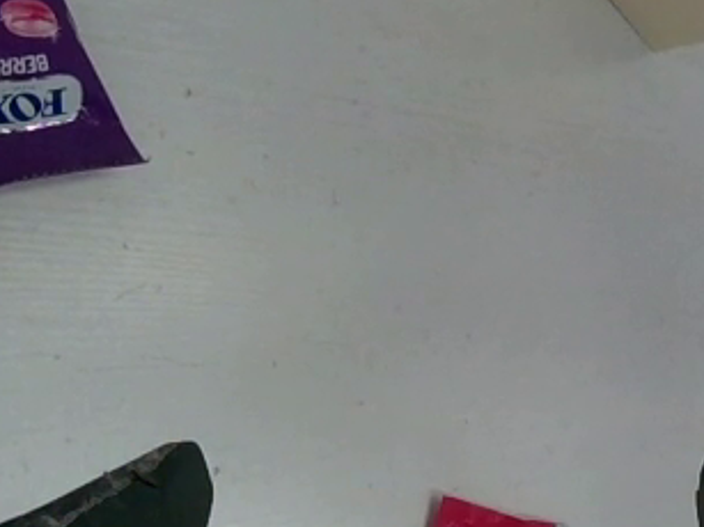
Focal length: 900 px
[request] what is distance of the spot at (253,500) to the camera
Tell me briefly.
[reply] 344 mm, roughly.
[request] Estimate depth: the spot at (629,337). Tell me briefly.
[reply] Estimated at 469 mm.
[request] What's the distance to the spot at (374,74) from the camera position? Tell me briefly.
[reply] Approximately 393 mm.
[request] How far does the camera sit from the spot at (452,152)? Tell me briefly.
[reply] 412 mm or so.
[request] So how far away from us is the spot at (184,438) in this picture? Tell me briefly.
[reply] 332 mm or so.
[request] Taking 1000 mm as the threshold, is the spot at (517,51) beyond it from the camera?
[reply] No
